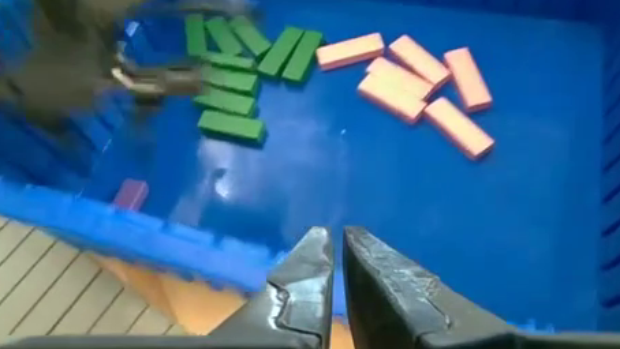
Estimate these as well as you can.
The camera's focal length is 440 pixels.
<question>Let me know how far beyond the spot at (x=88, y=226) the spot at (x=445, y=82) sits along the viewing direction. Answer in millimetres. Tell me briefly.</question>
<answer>Roughly 131 mm farther from the camera.</answer>
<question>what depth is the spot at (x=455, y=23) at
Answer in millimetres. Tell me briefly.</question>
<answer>Roughly 355 mm.</answer>
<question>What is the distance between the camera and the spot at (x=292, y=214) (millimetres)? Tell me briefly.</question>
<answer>Depth: 303 mm.</answer>
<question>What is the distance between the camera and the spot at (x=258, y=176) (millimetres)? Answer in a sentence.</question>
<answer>It's roughly 320 mm from the lens.</answer>
